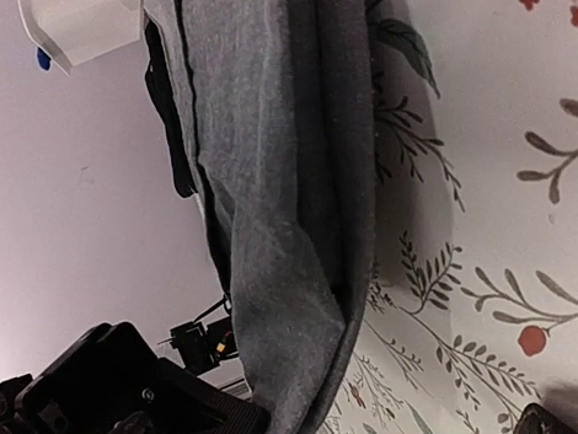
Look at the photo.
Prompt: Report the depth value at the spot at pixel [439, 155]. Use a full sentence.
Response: In camera coordinates, the spot at pixel [439, 155] has a depth of 97 mm.

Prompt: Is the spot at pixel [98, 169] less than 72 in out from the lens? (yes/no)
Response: yes

